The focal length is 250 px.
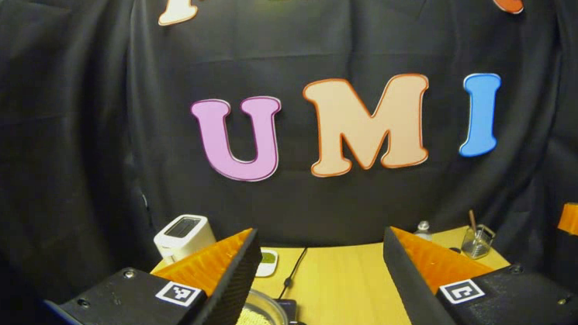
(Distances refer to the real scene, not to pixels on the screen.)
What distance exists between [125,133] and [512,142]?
1.528 meters

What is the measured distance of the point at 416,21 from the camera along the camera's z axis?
57.1cm

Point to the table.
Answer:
(351, 320)

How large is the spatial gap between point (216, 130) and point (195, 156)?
0.133 m

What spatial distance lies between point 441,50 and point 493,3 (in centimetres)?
35.7

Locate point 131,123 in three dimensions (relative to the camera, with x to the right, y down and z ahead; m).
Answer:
(-0.623, -0.139, 0.821)

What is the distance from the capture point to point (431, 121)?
2.233ft

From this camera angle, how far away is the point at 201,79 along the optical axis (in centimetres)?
73.0

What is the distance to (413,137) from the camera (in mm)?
703

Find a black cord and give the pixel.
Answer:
[289, 279]

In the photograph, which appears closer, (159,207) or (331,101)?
(331,101)

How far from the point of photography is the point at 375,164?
75.2cm

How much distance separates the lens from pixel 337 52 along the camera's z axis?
2.142 ft

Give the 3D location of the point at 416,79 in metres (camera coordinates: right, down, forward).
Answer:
(0.385, -0.278, 0.639)

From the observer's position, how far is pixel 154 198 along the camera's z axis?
0.879 m

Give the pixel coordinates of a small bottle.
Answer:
(422, 229)

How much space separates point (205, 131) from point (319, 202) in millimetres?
451

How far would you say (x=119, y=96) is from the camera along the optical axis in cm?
80.7
